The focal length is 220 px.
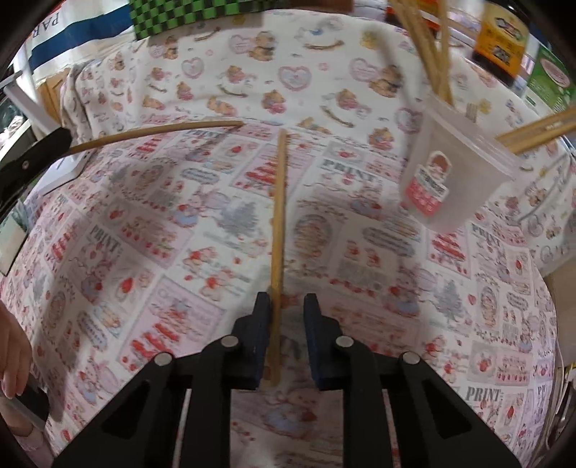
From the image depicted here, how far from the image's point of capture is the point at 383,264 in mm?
147

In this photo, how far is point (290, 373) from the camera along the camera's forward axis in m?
0.109

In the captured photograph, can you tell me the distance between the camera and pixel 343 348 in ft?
0.225

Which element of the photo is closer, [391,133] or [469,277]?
[469,277]

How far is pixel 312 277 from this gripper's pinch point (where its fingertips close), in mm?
24

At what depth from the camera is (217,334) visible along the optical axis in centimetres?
11.9

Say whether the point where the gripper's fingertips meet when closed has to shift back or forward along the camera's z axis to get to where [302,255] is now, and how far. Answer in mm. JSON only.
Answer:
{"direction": "forward", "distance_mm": 20}

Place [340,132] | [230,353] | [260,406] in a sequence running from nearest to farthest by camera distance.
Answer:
[230,353]
[260,406]
[340,132]

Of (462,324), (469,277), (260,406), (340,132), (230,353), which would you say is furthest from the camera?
(340,132)

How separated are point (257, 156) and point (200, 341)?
6.75 inches

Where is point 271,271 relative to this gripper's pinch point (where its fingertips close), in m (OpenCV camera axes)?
(-0.011, -0.018, 0.013)

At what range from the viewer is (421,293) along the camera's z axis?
0.136 m

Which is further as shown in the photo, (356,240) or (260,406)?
(356,240)

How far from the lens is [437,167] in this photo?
0.127 metres

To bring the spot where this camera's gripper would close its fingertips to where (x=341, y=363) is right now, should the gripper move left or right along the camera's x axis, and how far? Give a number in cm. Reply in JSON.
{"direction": "right", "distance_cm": 1.8}

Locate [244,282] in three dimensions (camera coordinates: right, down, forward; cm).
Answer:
(-2.7, 2.5, 13.7)

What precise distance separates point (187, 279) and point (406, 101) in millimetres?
253

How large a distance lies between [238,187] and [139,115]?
0.283 m

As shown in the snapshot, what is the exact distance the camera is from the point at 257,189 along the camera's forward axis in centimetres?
18.0

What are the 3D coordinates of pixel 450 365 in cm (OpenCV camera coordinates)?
(11.6, 8.7, 10.5)

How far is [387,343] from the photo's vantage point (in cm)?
11.8

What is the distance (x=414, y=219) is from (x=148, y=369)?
208 mm

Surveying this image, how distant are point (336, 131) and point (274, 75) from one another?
3.80 inches

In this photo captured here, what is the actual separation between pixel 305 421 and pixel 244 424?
0.034 meters

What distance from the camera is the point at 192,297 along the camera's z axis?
5.12 inches

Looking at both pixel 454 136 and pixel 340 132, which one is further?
pixel 340 132

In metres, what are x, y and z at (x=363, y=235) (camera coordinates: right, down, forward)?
(0.058, -0.005, 0.160)
